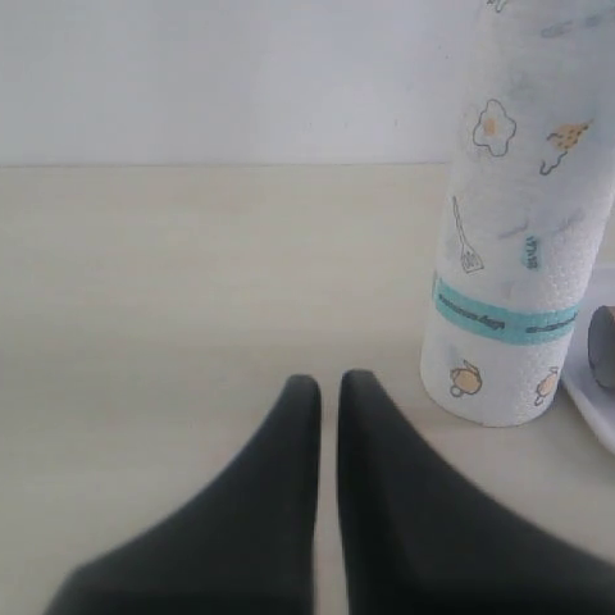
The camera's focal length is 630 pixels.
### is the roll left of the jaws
no

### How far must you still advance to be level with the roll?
Looks like 0.186 m.

